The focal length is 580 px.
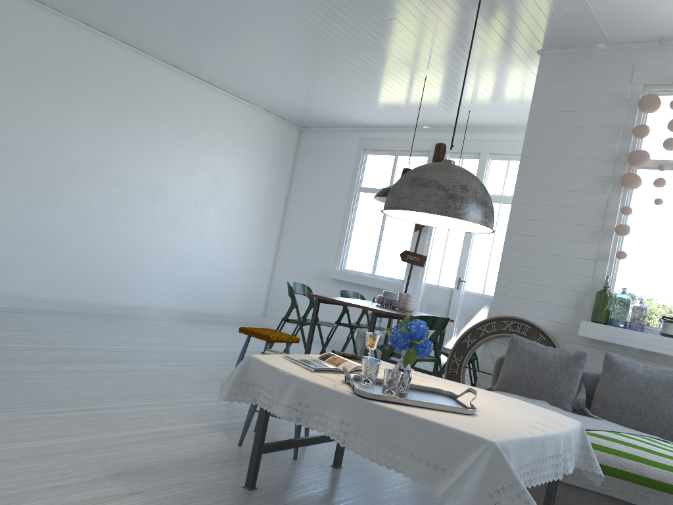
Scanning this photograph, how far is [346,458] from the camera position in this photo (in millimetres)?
3936

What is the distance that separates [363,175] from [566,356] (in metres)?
5.80

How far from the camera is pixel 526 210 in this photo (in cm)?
549

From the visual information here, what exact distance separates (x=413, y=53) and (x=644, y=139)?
250 centimetres

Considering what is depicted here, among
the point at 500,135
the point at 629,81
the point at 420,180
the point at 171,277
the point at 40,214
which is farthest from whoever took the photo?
the point at 171,277

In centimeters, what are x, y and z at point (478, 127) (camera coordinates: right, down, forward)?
(206, -197, 847)

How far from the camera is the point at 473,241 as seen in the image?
8.35 meters

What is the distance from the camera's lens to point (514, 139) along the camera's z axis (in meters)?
8.15

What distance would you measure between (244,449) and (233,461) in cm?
25

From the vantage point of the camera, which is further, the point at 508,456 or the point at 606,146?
the point at 606,146

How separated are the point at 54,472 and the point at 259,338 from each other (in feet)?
8.04

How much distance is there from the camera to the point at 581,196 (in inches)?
205

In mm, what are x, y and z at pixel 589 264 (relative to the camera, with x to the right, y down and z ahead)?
(2212, 8, 5087)

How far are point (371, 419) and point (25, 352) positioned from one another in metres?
3.89

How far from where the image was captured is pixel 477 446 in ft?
7.39

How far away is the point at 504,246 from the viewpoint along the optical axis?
18.3 feet

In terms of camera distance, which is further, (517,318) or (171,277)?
(171,277)

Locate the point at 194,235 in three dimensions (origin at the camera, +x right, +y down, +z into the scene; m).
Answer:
(-2.24, -0.43, 9.21)

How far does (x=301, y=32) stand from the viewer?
247 inches

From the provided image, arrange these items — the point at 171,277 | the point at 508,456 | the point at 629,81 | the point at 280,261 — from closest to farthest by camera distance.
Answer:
the point at 508,456, the point at 629,81, the point at 171,277, the point at 280,261

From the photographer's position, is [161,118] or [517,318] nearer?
[517,318]

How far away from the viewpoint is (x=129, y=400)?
4.29 meters

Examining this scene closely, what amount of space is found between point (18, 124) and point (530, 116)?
5.83 meters
